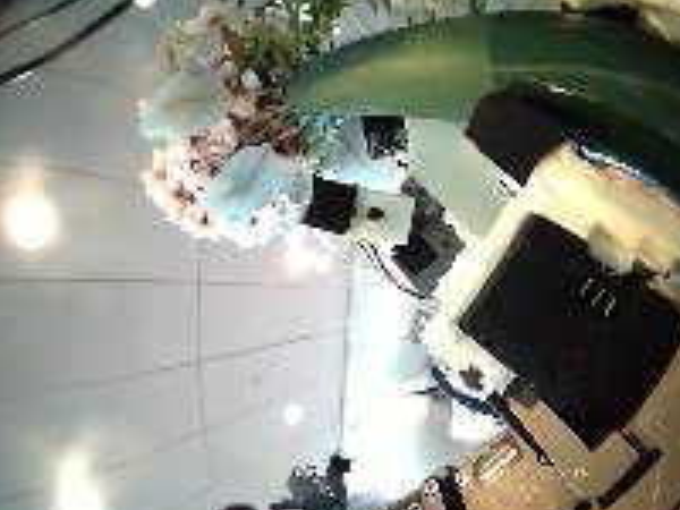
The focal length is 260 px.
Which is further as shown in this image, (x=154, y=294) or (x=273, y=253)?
(x=273, y=253)

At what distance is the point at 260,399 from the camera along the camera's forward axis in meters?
1.850

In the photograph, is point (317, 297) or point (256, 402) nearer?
point (256, 402)

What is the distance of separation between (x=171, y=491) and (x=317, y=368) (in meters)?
1.769

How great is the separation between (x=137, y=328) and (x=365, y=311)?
2344 mm

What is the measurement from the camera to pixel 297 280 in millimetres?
2311

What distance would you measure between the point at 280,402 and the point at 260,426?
288 mm

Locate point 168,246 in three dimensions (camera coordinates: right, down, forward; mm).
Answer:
(-995, -87, 1359)

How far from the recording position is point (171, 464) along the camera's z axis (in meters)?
1.129

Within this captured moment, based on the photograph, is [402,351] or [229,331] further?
[229,331]

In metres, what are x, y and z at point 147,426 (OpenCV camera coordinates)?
(-1.179, 0.934, 1.083)

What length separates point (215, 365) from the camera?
5.137 feet

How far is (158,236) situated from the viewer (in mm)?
1310

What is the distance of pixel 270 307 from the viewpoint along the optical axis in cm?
203.1

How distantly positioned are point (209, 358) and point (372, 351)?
1.932 m

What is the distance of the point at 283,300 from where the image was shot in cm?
215.9

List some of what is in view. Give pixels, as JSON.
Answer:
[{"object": "bouquet", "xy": [273, 134]}]

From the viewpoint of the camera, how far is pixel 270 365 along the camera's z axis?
198.5 centimetres
